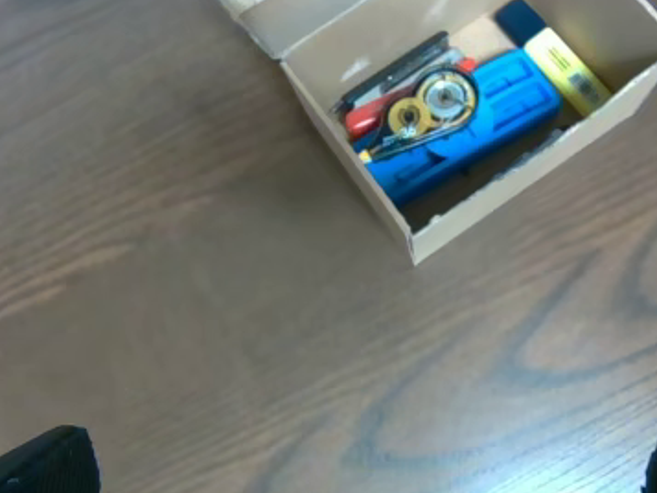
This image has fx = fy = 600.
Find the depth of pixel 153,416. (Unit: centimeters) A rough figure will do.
about 44 cm
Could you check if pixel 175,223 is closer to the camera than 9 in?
no
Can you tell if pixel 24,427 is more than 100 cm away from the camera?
no
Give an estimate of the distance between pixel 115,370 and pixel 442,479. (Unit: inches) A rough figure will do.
about 10 in
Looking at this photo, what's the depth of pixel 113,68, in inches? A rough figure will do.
about 20 in
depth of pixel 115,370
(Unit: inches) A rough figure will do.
about 18 in
